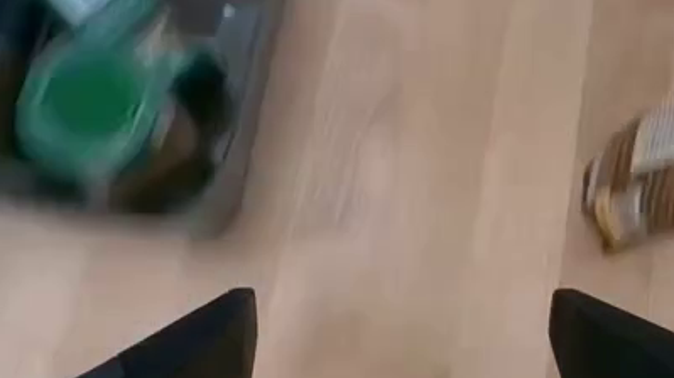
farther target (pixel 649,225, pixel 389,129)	pixel 389,129
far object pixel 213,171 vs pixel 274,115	pixel 274,115
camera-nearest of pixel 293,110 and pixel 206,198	pixel 206,198
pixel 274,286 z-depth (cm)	27.2
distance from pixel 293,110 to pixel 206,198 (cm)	7.5
